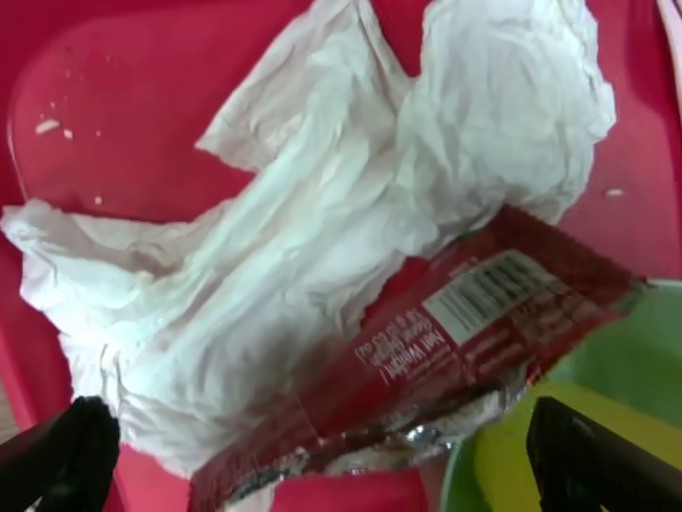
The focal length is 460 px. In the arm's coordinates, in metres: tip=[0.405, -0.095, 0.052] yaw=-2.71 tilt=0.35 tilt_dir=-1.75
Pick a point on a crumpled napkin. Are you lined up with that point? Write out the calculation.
Crumpled napkin: pixel (337, 199)
Where the gripper would land: (285, 334)
Offset right in the picture ≈ 0.012 m
Offset up in the picture ≈ 0.044 m
Picture right, in the arm's axes = (cos(yaw), sin(yaw)) = (cos(-2.71), sin(-2.71)) = (-0.908, -0.418)
Picture up, in the arm's axes = (-sin(yaw), cos(yaw)) = (0.418, -0.908)
Move = offset right × picture right + offset up × picture up = 0.012 × (-0.908, -0.418) + 0.044 × (0.418, -0.908) = (0.007, -0.045) m
Goal = tip + move = (0.405, -0.095) + (0.007, -0.045) = (0.412, -0.140) m
Distance to move = √(0.007² + (-0.045)²) = 0.046 m
Lined up (within 0.02 m)? 0.046 ≥ 0.02, so no
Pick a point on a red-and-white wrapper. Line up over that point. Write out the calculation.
Red-and-white wrapper: pixel (465, 327)
Where the gripper would land: (285, 334)
Offset right in the picture ≈ 0.040 m
Offset up in the picture ≈ 0.013 m
Picture right, in the arm's axes = (cos(yaw), sin(yaw)) = (cos(-2.71), sin(-2.71)) = (-0.908, -0.418)
Picture up, in the arm's axes = (-sin(yaw), cos(yaw)) = (0.418, -0.908)
Move = offset right × picture right + offset up × picture up = 0.040 × (-0.908, -0.418) + 0.013 × (0.418, -0.908) = (-0.031, -0.029) m
Goal = tip + move = (0.405, -0.095) + (-0.031, -0.029) = (0.374, -0.124) m
Distance to move = √((-0.031)² + (-0.029)²) = 0.042 m
Lined up before the move (within 0.02 m)? 0.042 ≥ 0.02, so no
